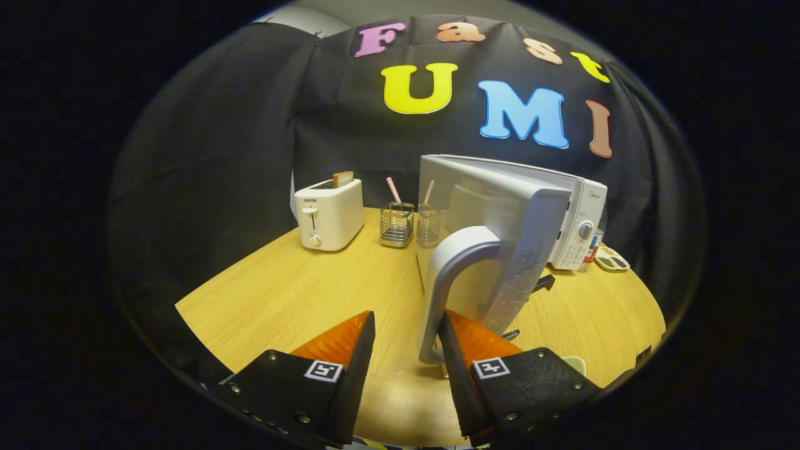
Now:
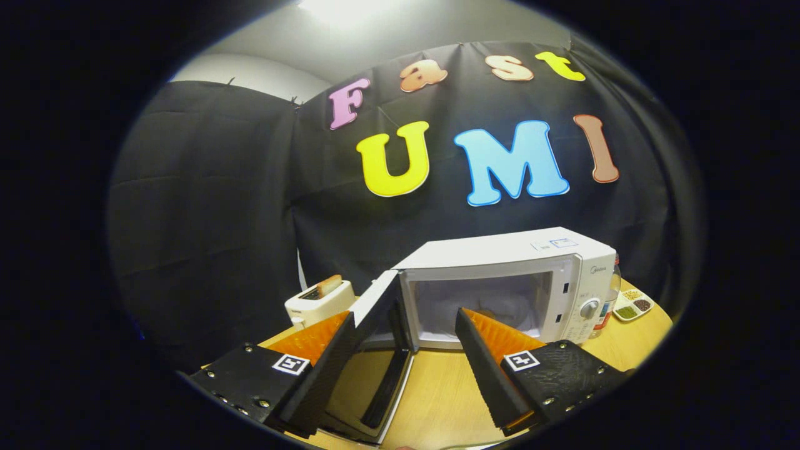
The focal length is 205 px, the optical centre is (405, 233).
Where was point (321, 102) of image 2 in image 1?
[348, 35]
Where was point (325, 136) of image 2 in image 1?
[348, 61]
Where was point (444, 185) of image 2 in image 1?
[460, 115]
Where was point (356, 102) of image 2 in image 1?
[387, 39]
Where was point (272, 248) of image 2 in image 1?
[270, 157]
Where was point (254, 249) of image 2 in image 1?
[252, 156]
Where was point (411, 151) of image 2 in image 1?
[436, 82]
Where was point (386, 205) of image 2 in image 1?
[399, 123]
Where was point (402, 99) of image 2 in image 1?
[435, 44]
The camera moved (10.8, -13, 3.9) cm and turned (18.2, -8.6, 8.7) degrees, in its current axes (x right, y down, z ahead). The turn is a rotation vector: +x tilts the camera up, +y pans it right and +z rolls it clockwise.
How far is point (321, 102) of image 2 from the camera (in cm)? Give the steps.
Same point in image 1: (348, 35)
Lens distortion: too large to triangulate
Estimated depth ~ 84.8 cm
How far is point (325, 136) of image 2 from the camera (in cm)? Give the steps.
Same point in image 1: (348, 61)
Lens distortion: too large to triangulate
Estimated depth ~ 84.3 cm
